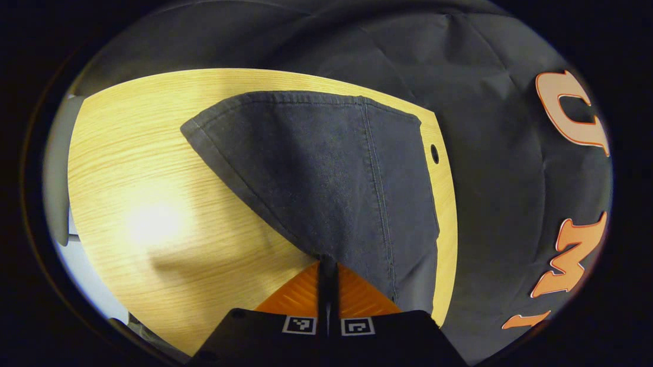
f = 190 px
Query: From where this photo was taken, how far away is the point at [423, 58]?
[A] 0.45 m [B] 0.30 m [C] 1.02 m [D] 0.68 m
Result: [A] 0.45 m
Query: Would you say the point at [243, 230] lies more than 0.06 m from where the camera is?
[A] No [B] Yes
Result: [B] Yes
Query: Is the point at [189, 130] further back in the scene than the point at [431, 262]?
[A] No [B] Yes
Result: [A] No
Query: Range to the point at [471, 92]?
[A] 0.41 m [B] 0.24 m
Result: [A] 0.41 m
